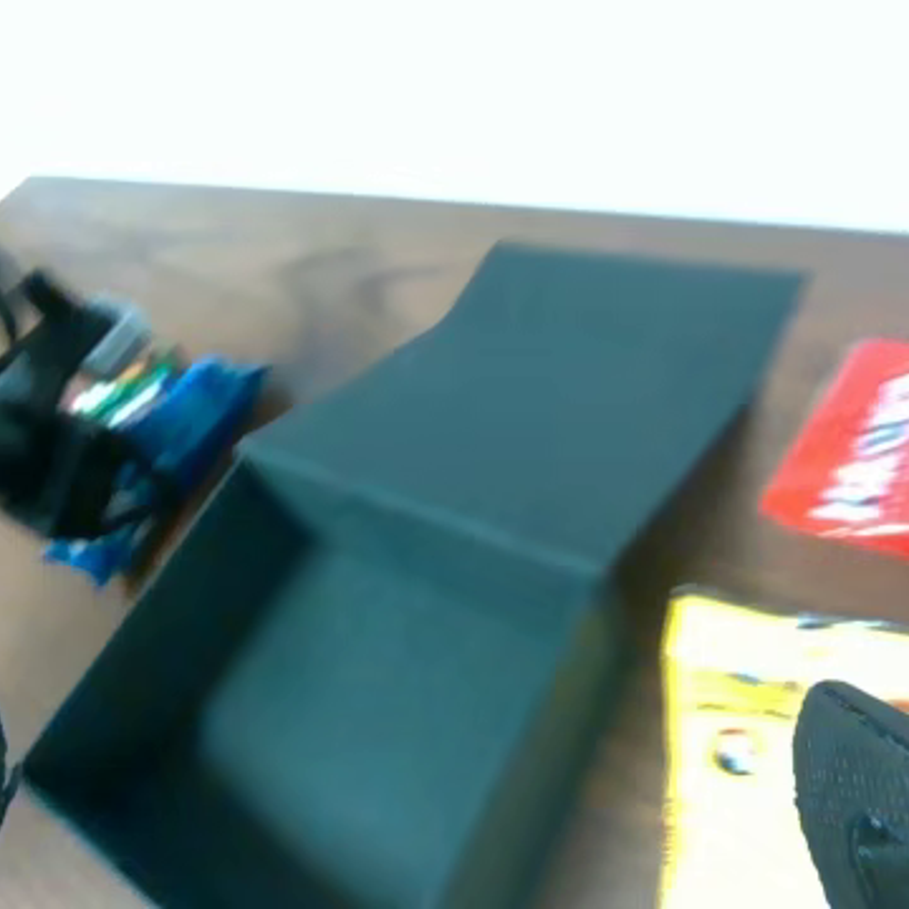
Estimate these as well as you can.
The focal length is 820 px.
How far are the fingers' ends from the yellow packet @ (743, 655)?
26.5 cm
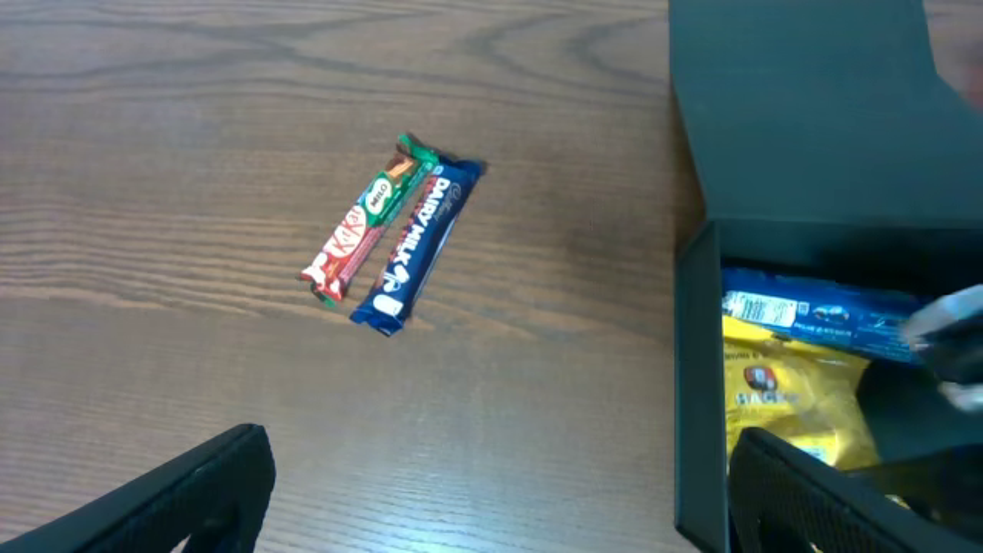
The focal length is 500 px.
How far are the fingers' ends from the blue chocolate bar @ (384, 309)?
26.8 cm
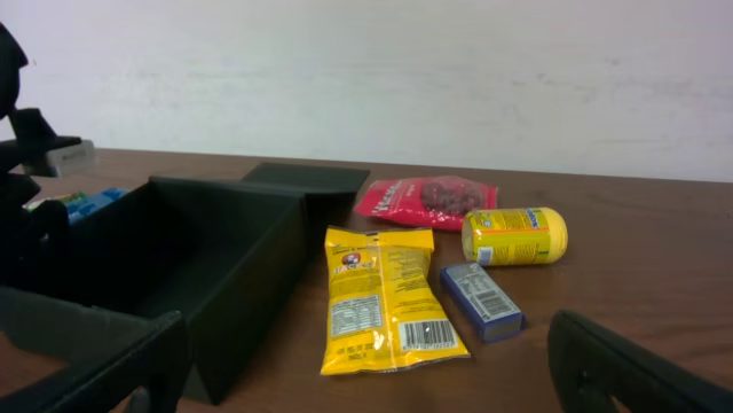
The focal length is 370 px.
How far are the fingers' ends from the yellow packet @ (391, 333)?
20.0 cm
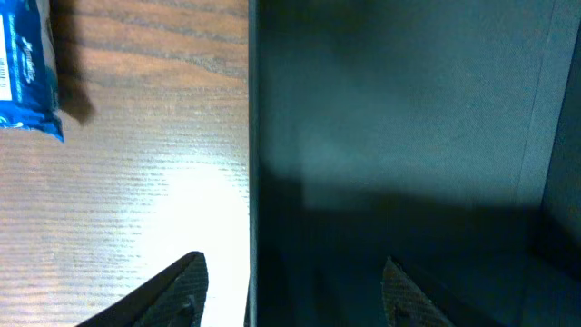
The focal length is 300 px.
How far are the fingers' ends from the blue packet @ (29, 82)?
14.7 cm
